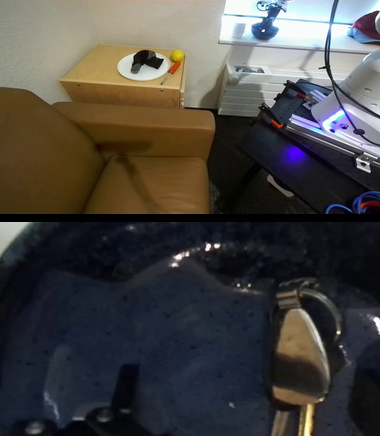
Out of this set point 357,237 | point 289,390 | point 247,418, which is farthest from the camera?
point 247,418

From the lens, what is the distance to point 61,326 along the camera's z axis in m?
0.15

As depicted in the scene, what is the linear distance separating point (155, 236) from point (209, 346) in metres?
0.05

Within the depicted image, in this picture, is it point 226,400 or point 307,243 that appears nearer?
point 307,243

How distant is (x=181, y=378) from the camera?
170 mm

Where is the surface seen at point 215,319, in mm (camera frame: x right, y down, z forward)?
(11, -4, 164)

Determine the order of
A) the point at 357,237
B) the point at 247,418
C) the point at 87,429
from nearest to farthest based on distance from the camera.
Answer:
the point at 87,429
the point at 357,237
the point at 247,418

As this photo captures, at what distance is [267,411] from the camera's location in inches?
6.73

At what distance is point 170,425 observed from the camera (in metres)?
0.17

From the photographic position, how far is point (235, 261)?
0.502 feet

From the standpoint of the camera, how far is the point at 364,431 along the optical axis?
15.2 centimetres

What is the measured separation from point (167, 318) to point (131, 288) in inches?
0.76

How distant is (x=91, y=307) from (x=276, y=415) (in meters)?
0.09

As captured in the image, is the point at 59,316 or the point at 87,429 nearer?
the point at 87,429

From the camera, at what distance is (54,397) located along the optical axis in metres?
0.16

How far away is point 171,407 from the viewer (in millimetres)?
173

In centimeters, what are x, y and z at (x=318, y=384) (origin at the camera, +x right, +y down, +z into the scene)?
(4.8, 2.0, 14.6)

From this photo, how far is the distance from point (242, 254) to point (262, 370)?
0.164 feet

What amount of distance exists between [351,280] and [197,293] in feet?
0.19

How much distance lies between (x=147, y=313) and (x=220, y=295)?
3.1 centimetres

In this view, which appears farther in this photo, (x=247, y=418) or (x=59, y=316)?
(x=247, y=418)

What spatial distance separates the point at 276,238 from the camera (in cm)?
14.4

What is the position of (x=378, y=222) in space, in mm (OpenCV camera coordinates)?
(57, -32, 120)
